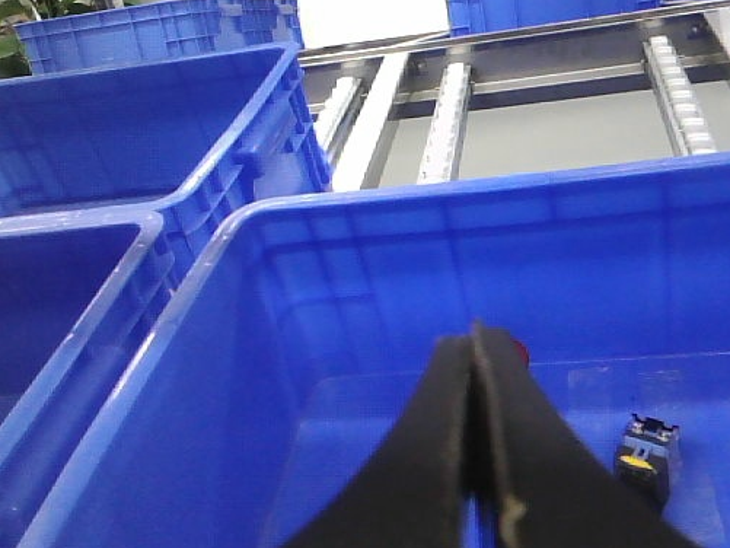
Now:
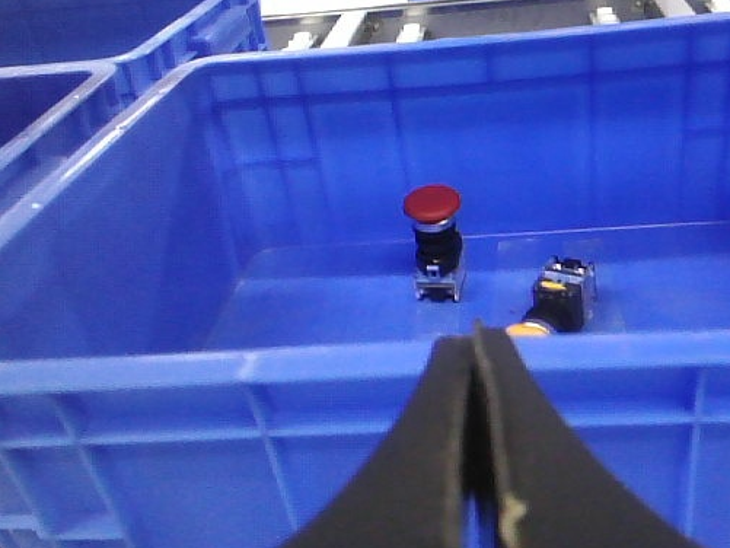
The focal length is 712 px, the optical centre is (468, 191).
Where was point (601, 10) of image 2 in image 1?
[655, 40]
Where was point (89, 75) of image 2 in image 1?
[137, 230]
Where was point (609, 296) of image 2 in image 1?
[694, 452]
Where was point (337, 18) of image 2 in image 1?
[380, 61]
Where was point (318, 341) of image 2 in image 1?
hidden
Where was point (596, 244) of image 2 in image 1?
[676, 377]
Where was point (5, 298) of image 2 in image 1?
out of view
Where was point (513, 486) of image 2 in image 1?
on the gripper
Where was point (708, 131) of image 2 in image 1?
out of view
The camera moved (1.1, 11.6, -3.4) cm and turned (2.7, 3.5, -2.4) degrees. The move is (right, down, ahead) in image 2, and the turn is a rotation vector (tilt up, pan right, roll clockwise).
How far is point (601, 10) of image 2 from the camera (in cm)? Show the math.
Same point in image 1: (655, 40)
Lens distortion: small
Corrected for the turn = (655, 40) rotated by (-2.7, -3.5, 2.4) degrees = (613, 83)
Shift in y = 83 - 10 = 73 px
Pixels from centre = 83 - 191 = -108 px
Depth = (focal length * move down - pixels from centre * move ahead) / shift = (712 * 11.6 - (-108) * (-3.4)) / 73 = (8259.2 - 367.2) / 73 = 7892 / 73 = 108.1 cm
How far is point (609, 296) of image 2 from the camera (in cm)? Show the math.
Same point in image 1: (694, 452)
Lens distortion: small
Corrected for the turn = (694, 452) rotated by (-2.7, -3.5, 2.4) degrees = (639, 494)
Shift in y = 494 - 296 = 198 px
Pixels from centre = 494 - 191 = 303 px
Depth = (focal length * move down - pixels from centre * move ahead) / shift = (712 * 11.6 - 303 * (-3.4)) / 198 = (8259.2 - (-1030.2)) / 198 = 9289.4 / 198 = 46.9 cm
